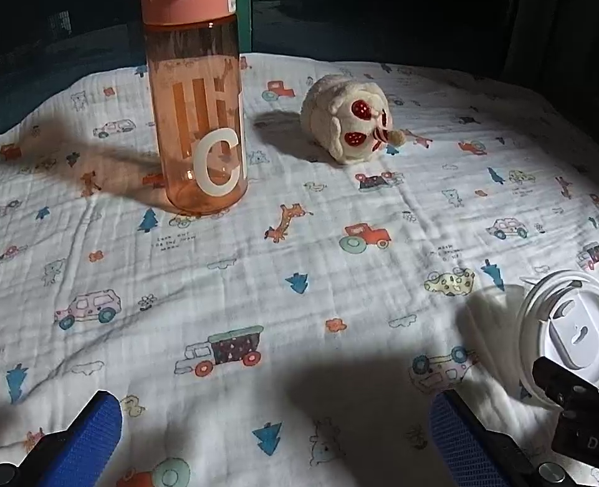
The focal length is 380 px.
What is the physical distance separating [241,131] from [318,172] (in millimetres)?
107

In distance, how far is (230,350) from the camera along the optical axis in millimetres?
230

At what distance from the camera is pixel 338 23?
51.7 cm

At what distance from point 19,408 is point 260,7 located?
0.53 meters

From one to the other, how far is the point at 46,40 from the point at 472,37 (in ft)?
2.34

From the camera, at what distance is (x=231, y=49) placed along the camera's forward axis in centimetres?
25.0

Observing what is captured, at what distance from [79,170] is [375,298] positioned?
1.104 feet

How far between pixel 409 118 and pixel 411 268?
28.8 centimetres

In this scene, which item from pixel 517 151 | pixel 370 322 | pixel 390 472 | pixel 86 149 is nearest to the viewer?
pixel 390 472

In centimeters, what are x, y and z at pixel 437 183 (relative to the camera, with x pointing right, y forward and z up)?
(14.5, 38.3, 6.5)

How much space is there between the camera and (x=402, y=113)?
50.7 cm

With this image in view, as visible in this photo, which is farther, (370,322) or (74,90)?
(74,90)

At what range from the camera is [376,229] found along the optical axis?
0.32 metres

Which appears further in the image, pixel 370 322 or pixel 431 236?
pixel 431 236

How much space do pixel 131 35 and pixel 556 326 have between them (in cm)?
53.4

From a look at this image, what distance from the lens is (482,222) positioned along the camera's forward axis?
1.122 feet

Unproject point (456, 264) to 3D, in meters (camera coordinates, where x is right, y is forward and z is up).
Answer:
(0.129, 0.297, -0.015)

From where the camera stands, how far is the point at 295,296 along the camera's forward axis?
26.4cm

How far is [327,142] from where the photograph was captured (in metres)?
0.37

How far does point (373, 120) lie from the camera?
1.148 ft

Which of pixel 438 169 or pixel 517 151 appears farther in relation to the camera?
pixel 517 151

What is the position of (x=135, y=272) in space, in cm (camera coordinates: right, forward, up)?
(-12.4, 27.2, -2.0)

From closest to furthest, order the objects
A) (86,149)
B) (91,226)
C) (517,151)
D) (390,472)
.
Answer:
(390,472)
(91,226)
(86,149)
(517,151)
